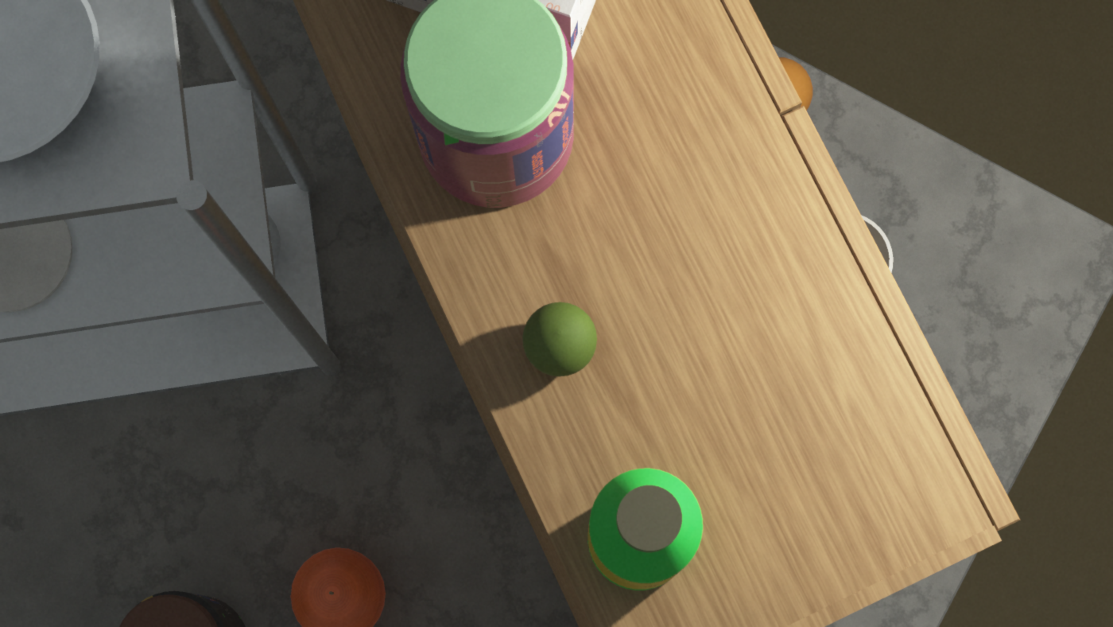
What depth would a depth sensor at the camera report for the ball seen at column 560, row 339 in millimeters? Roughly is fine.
approximately 916 millimeters
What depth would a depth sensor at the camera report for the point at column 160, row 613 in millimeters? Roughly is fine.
approximately 1359 millimeters
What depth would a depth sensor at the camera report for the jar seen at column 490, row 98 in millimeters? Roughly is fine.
approximately 850 millimeters
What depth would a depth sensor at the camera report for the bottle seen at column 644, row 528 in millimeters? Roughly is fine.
approximately 799 millimeters
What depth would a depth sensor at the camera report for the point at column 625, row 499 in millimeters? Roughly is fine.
approximately 802 millimeters
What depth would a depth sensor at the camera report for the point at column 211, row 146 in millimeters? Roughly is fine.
approximately 1257 millimeters
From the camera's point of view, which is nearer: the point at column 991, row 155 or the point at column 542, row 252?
the point at column 542, row 252
